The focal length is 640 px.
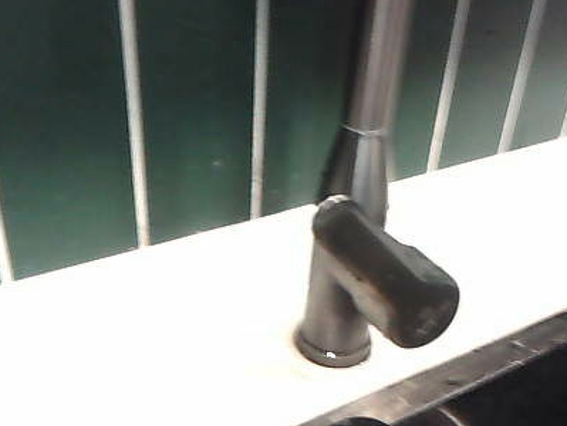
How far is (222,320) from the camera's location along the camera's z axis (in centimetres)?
41.2

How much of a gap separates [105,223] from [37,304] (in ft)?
0.189

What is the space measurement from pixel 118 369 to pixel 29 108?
155 millimetres

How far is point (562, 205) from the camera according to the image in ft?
1.936

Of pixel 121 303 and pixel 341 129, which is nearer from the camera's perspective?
pixel 341 129

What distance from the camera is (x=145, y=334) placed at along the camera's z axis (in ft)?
1.284

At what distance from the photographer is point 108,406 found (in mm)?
341

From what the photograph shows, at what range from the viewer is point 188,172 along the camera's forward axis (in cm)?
37.6

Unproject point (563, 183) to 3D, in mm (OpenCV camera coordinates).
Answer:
(248, -25, 587)

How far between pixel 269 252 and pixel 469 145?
0.192 m

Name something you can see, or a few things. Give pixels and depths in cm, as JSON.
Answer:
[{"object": "faucet", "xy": [358, 261], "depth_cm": 27.2}]

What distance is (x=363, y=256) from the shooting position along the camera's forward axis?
27.1cm

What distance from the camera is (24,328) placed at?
0.347m

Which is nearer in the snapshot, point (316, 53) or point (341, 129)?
point (341, 129)

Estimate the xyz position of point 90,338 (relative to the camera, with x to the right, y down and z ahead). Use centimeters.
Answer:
(-11.4, 7.4, 37.3)

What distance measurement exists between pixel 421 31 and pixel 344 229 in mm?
220

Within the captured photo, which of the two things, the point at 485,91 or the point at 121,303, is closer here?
the point at 121,303

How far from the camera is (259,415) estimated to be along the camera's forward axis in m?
0.342
